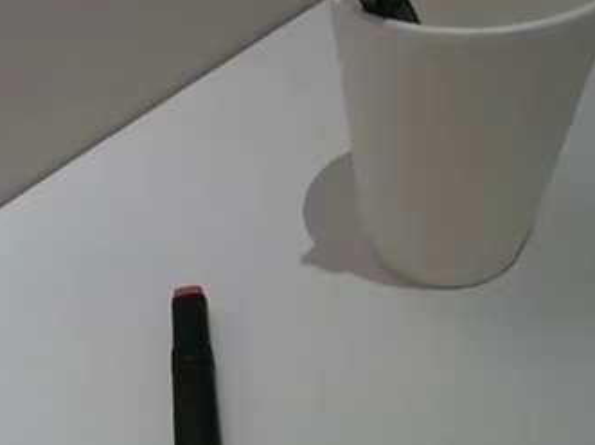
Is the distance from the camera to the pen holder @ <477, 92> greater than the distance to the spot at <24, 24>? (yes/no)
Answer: No
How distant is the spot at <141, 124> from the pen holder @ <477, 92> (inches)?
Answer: About 8.3 in
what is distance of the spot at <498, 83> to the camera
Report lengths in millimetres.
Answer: About 200 mm
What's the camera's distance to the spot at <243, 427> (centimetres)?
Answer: About 24.3 cm
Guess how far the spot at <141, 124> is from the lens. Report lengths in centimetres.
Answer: About 36.6 cm
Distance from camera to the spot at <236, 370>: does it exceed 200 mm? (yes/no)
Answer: Yes
